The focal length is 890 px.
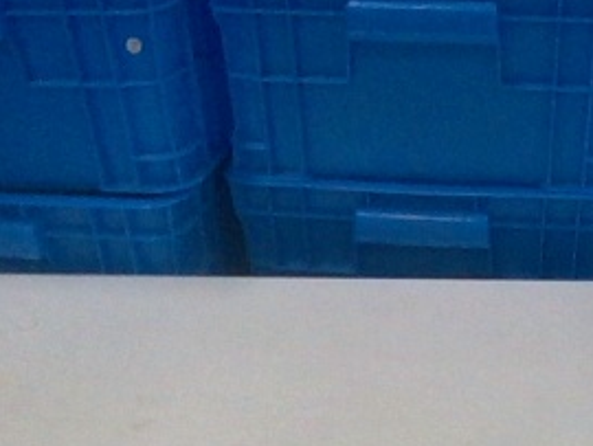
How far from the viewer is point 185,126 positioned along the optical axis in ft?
2.213

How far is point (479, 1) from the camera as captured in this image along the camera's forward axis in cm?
60.2

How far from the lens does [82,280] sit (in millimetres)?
692

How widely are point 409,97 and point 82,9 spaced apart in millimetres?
222

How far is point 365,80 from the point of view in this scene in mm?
650

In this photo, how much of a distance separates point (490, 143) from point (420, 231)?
0.281 feet

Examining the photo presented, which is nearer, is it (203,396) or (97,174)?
(203,396)

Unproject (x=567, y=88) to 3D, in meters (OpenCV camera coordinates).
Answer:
(0.191, -0.096, 0.617)

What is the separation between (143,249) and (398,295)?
0.195 metres

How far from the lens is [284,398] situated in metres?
0.537

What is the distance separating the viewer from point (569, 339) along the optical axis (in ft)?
1.830

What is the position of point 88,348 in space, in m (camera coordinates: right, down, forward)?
(-0.131, 0.083, 0.608)

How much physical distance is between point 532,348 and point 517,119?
0.575 ft

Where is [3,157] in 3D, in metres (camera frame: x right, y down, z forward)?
(-0.204, -0.045, 0.694)

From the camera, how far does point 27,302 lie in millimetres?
671

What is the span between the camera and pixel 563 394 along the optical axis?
506 millimetres

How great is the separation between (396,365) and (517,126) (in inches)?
8.10

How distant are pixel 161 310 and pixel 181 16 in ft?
0.665

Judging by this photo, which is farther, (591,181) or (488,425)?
(591,181)

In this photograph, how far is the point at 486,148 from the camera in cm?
65.0
